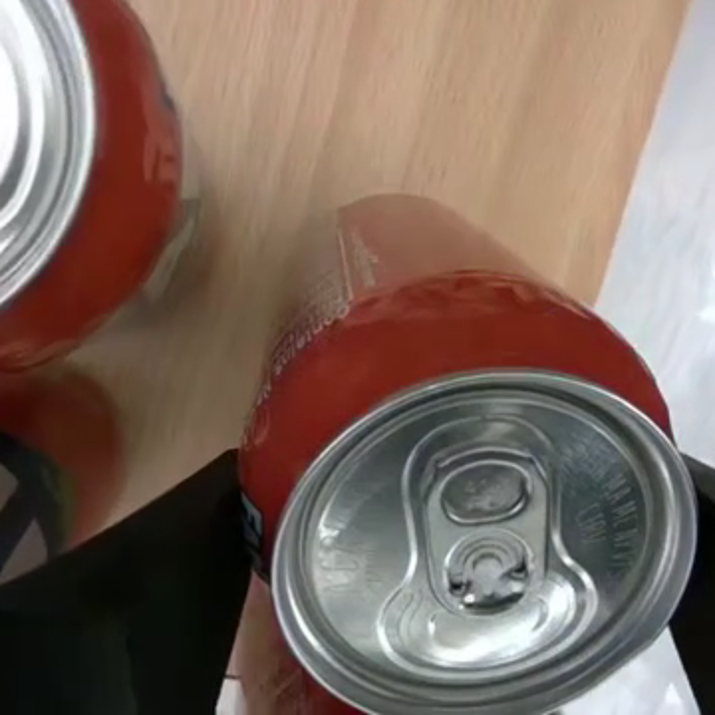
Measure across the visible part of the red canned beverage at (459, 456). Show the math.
Physical span ≈ 5.8 cm
Opposite edges: (243, 453), (682, 461)
Apparent span = √((682 − 243)² + (461 − 453)²) = 439 px
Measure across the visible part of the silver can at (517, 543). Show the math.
Physical span ≈ 5.4 cm
Opposite edges: (277, 543), (694, 543)
Apparent span = 694 − 277 = 417 px
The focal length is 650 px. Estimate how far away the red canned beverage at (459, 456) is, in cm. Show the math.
Distance = focal length × physical span ÷ apparent span = 650 × 5.8 ÷ 439 = 8.6 cm
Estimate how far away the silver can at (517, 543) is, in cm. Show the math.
Distance = focal length × physical span ÷ apparent span = 650 × 5.4 ÷ 417 = 8.4 cm
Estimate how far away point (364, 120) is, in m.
0.192
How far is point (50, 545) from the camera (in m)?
0.118
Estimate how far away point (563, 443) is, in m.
0.081
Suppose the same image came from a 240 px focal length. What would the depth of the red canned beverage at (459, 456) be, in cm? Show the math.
Distance = focal length × physical span ÷ apparent span = 240 × 5.8 ÷ 439 = 3.2 cm
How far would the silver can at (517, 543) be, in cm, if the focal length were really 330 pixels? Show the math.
Distance = focal length × physical span ÷ apparent span = 330 × 5.4 ÷ 417 = 4.3 cm
